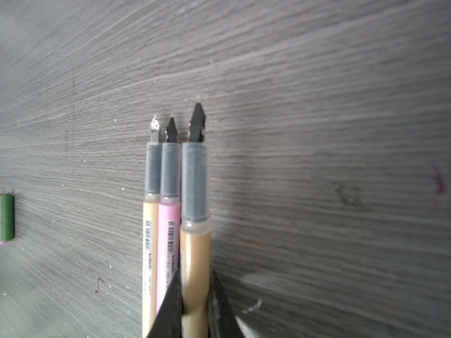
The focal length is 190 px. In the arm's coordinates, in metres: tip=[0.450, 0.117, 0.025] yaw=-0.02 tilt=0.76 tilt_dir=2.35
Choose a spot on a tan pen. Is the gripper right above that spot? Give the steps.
Tan pen: at (194, 251)
Going straight down, the gripper lands at: (202, 272)
Gap right in the picture ≈ 0.012 m, ignoring height (the point only appears left of the landing spot because of the viewpoint)
Gap up in the picture ≈ 0.020 m
Picture right, in the arm's axes = (cos(yaw), sin(yaw)) = (cos(-0.02), sin(-0.02)) = (1.000, -0.020)
Picture up, in the arm's axes = (-sin(yaw), cos(yaw)) = (0.020, 1.000)
Move = gap right × picture right + gap up × picture up = 0.012 × (1.000, -0.020) + 0.020 × (0.020, 1.000) = (0.012, 0.020) m
Goal = tip + move = (0.450, 0.117) + (0.012, 0.020) = (0.462, 0.137) m
Distance to move = √(0.012² + 0.020²) = 0.023 m
Lined up (within 0.02 m)? 0.023 ≥ 0.02, so no
